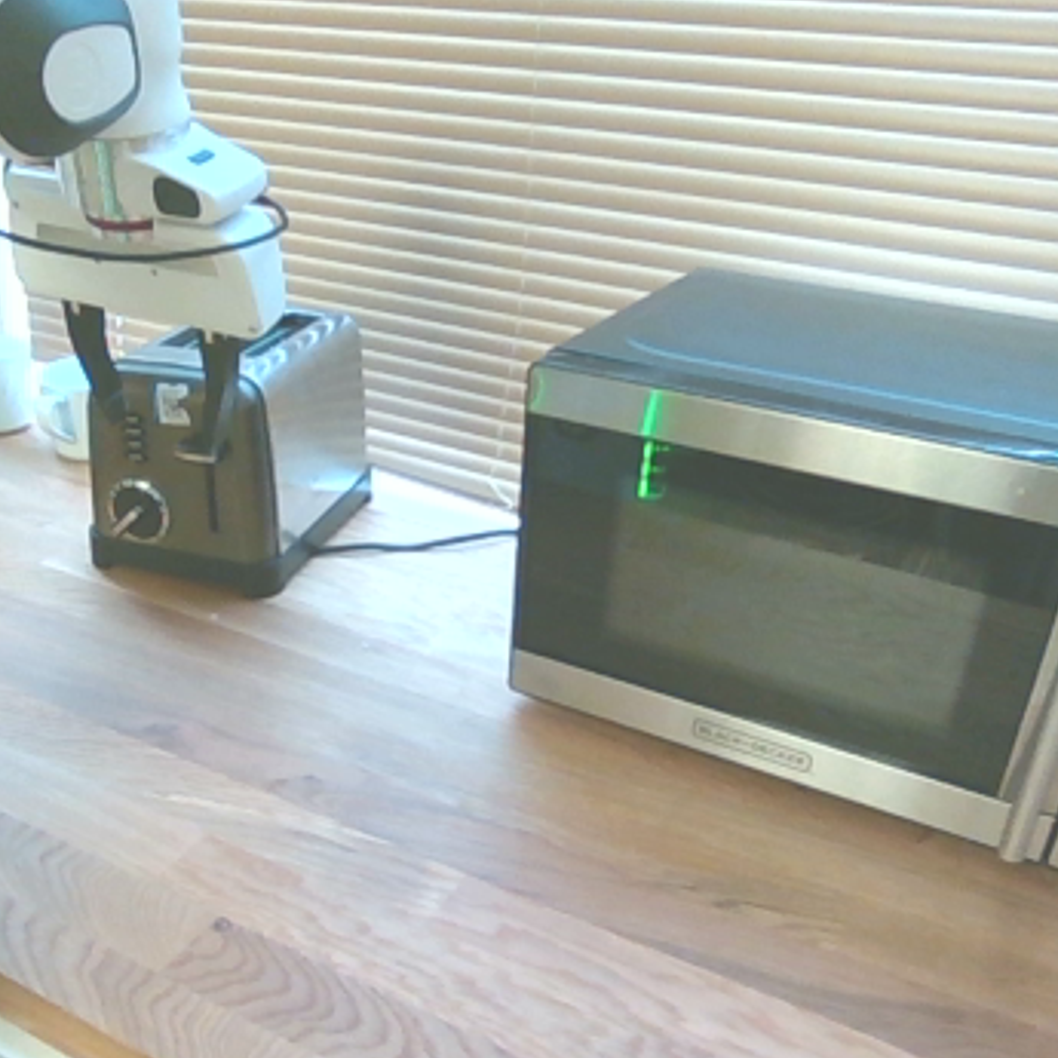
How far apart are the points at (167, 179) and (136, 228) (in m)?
0.051
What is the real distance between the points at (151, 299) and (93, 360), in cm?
8.9
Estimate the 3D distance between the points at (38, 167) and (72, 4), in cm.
19.0
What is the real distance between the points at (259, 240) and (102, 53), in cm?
14.0
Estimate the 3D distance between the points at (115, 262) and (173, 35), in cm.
14.6
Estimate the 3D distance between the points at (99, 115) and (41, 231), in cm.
17.5
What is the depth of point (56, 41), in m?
0.600
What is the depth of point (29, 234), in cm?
79.5
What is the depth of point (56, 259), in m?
0.797
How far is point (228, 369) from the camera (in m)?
0.807
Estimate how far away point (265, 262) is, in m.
0.738
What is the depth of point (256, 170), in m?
0.725
